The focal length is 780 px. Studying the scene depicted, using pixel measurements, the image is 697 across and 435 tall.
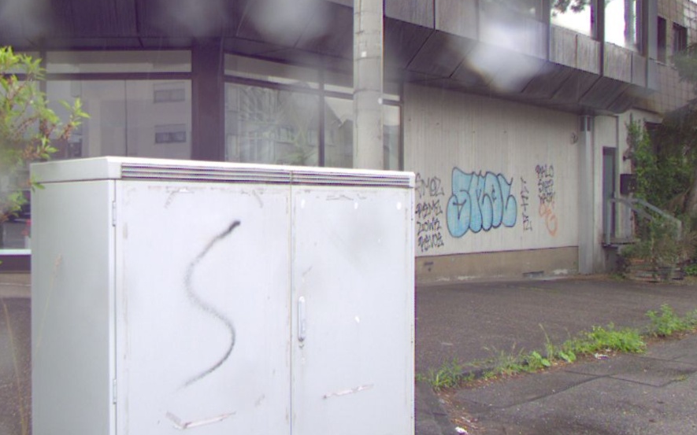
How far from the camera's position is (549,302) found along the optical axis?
1222 centimetres

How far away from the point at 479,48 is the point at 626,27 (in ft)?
25.0

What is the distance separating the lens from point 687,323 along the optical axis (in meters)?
11.3

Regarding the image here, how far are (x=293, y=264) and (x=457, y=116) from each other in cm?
1242

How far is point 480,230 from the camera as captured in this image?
15902 mm

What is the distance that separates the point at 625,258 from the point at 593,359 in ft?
35.1

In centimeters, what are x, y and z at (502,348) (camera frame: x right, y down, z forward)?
(142, 121, 802)

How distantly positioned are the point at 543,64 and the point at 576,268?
588 centimetres

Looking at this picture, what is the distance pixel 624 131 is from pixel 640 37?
260 cm

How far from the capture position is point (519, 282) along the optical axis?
49.7ft

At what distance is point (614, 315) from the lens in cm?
1134

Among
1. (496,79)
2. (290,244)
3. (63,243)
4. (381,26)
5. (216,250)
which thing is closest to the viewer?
(63,243)

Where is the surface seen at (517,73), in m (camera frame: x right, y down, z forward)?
(2.86, -2.46, 14.80)

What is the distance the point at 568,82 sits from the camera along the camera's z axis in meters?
16.4

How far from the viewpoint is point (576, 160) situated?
19.2m

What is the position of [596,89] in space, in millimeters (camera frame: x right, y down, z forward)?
(4909, -2529, 17483)

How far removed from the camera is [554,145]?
1836cm

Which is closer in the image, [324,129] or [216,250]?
[216,250]

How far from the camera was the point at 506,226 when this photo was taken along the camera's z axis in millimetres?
16673

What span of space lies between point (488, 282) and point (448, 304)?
3805mm

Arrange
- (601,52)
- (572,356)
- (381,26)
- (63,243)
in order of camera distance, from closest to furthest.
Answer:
(63,243) < (381,26) < (572,356) < (601,52)

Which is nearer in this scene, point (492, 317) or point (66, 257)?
point (66, 257)

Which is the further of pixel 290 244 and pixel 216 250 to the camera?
pixel 290 244
